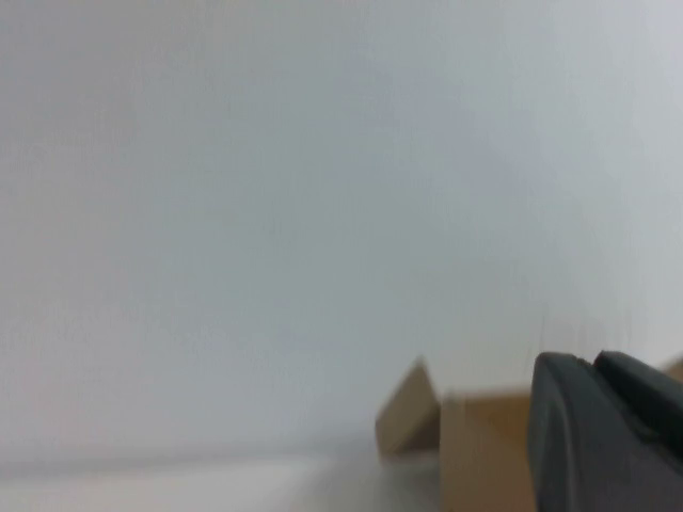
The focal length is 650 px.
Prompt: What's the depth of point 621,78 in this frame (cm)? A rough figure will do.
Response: 75 centimeters.

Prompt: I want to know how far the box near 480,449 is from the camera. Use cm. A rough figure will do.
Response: 49 centimeters.

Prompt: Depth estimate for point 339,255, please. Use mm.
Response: 733 millimeters.

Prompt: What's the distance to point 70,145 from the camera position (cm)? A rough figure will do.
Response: 64 centimeters.

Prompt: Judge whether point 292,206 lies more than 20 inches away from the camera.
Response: Yes.

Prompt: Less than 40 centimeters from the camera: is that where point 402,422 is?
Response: No.

